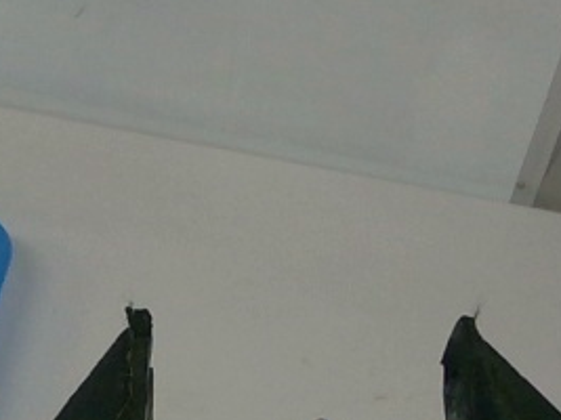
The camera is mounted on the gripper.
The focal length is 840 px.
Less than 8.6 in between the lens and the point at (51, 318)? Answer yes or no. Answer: No
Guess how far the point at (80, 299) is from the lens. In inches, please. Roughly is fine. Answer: Its depth is about 19 in.
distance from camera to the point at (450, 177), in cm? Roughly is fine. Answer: Roughly 68 cm from the viewpoint.
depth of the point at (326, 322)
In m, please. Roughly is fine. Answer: It's roughly 0.53 m from the lens.
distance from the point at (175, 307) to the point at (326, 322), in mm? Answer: It comes to 95 mm.
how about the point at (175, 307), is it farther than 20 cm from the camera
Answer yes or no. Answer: Yes
